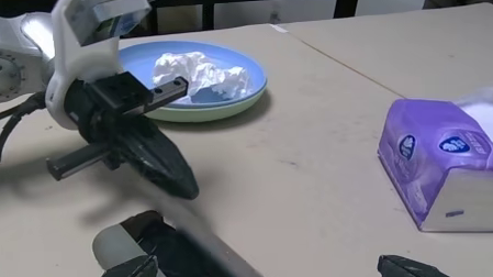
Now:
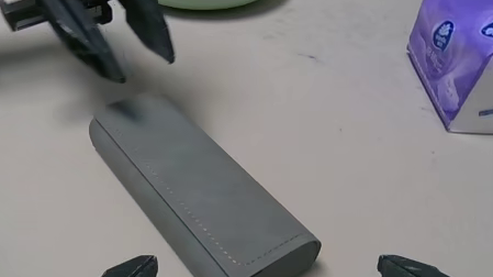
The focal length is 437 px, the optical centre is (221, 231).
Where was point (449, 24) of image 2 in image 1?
[411, 138]
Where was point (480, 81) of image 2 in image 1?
[443, 189]
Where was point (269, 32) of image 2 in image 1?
[254, 141]
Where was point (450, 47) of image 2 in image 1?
[414, 158]
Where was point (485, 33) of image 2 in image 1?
[443, 148]
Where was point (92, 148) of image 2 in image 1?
[96, 261]
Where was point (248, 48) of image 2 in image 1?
[236, 157]
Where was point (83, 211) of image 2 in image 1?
out of view
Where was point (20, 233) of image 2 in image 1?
out of view
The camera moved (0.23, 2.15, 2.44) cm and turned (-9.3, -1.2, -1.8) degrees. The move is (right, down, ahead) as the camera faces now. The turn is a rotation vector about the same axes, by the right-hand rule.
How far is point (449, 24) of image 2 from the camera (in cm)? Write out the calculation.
In image 1: (411, 138)
Lens distortion: small
Without the rotation = (411, 138) rotated by (9.3, 1.2, 1.8) degrees = (436, 66)
Disparity in y = 66 - 24 = 42 px
Pixels from centre = 66 - 231 = -165 px
Depth = (focal length * move down - pixels from centre * move ahead) / disparity = (437 * 2.15 - (-165) * 2.44) / 42 = (939.55 - (-402.6)) / 42 = 1342.15 / 42 = 32.0 cm
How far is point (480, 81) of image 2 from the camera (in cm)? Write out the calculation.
In image 1: (443, 189)
Lens distortion: small
Without the rotation = (443, 189) rotated by (9.3, 1.2, 1.8) degrees = (464, 122)
Disparity in y = 122 - 81 = 41 px
Pixels from centre = 122 - 231 = -109 px
Depth = (focal length * move down - pixels from centre * move ahead) / disparity = (437 * 2.15 - (-109) * 2.44) / 41 = (939.55 - (-265.96)) / 41 = 1205.51 / 41 = 29.4 cm
